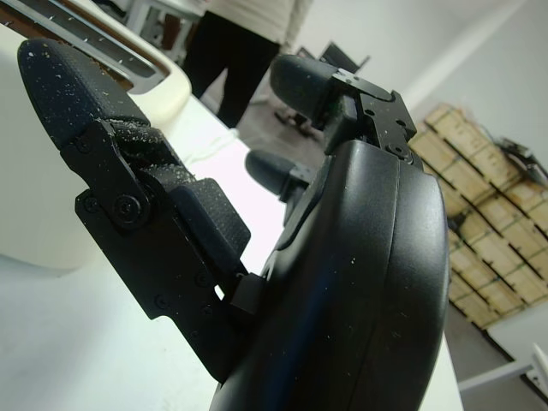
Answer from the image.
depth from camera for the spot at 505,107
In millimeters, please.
Approx. 2609 millimeters
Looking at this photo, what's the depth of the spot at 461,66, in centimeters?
Approx. 264.9 centimeters
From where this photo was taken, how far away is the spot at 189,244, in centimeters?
Approx. 6.1 centimeters
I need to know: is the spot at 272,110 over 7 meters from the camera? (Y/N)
N
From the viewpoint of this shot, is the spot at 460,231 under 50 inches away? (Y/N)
N
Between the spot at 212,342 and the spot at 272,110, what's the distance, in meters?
Approx. 3.378 meters
